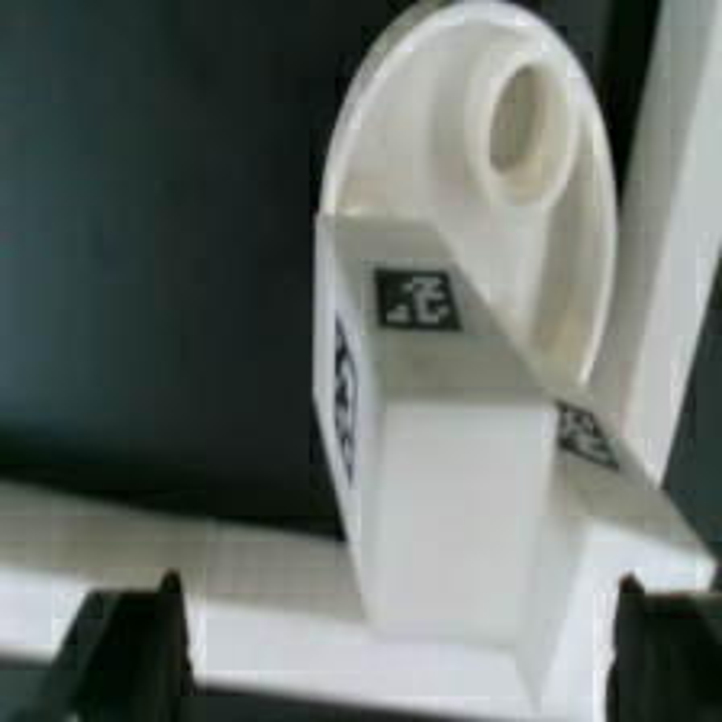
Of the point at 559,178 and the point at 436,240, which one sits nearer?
the point at 436,240

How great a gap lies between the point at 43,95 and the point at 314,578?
0.15 metres

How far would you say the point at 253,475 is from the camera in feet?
0.74

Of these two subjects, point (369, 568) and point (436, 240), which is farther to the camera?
point (436, 240)

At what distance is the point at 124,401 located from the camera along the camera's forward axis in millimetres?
213

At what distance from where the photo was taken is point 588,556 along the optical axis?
0.14m

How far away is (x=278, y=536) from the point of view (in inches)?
9.03

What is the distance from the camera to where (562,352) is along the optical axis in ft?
0.69

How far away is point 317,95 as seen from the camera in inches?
7.53

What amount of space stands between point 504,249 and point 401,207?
0.145 feet

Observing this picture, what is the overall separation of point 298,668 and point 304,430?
56 mm

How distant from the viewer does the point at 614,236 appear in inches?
7.36

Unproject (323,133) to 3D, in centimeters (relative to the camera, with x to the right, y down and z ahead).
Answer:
(-1.6, -4.8, 19.5)

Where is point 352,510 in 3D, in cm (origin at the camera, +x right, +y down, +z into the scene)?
(-0.3, 2.3, 13.4)

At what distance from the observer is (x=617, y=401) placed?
200 mm

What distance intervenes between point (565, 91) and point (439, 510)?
0.10m

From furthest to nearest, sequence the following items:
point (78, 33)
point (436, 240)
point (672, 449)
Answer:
point (672, 449)
point (78, 33)
point (436, 240)

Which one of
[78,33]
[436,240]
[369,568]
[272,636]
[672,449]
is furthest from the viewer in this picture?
[672,449]

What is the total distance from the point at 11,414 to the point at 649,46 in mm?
268

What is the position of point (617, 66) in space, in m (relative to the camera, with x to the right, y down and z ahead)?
(0.097, -0.063, 0.197)

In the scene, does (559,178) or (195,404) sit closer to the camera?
(559,178)

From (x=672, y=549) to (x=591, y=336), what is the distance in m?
0.07

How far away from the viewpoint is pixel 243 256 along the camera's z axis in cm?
20.3
